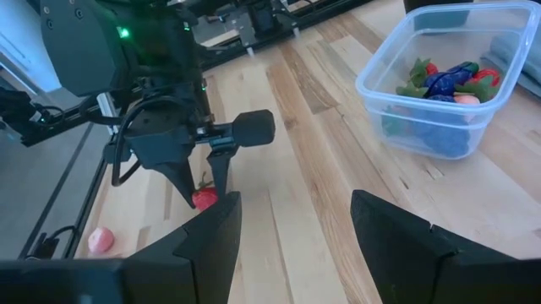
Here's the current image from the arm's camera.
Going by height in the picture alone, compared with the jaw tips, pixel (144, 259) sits lower.
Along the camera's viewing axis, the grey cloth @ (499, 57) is 309 mm out.
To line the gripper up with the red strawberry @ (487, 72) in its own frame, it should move 236 mm to the right and 33 mm up.
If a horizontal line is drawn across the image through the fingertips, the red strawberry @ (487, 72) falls above it.
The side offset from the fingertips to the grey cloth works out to 247 mm to the right.
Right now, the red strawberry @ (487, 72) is 331 mm from the gripper tips.
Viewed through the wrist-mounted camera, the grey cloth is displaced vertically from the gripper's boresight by 49 mm up.
